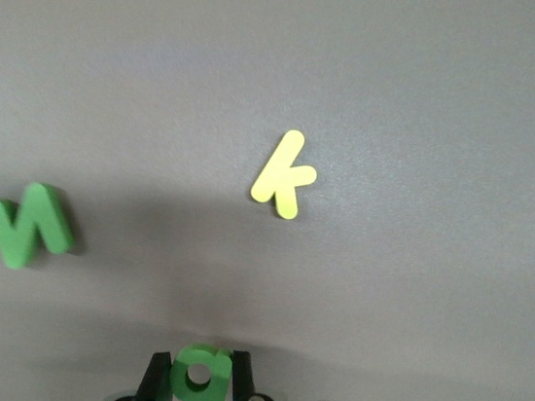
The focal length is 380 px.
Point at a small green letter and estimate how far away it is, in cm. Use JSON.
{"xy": [209, 394], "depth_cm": 15.0}
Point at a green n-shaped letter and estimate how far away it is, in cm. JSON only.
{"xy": [17, 228], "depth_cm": 16.0}
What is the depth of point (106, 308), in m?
0.170
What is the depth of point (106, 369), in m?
0.173
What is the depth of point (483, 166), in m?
0.162
